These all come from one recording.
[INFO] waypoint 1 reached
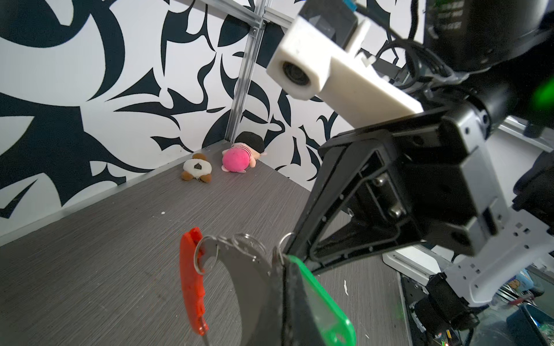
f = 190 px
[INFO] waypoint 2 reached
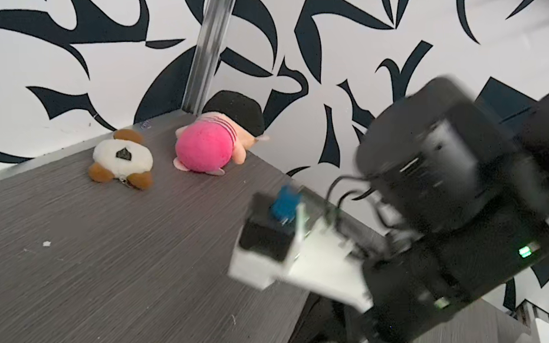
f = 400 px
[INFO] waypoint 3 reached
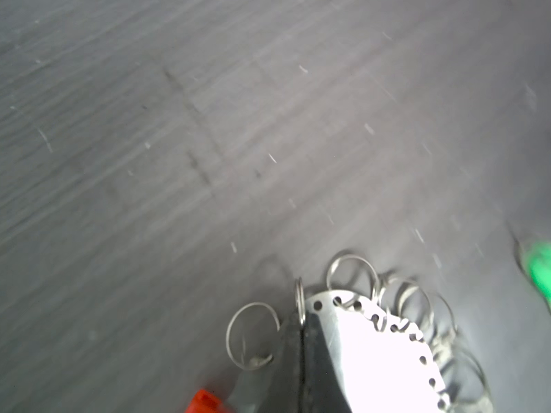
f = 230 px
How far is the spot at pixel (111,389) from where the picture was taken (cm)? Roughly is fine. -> The z-distance from the camera to the spot at pixel (111,389) is 11 centimetres.
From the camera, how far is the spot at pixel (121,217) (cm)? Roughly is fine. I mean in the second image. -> The depth of the spot at pixel (121,217) is 50 centimetres.
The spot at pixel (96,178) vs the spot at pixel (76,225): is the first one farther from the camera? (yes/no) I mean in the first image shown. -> yes
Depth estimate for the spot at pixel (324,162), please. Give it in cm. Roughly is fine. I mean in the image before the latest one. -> The camera is separated from the spot at pixel (324,162) by 78 centimetres.
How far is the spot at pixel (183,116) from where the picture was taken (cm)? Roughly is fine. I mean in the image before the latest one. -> The spot at pixel (183,116) sits 78 centimetres from the camera.
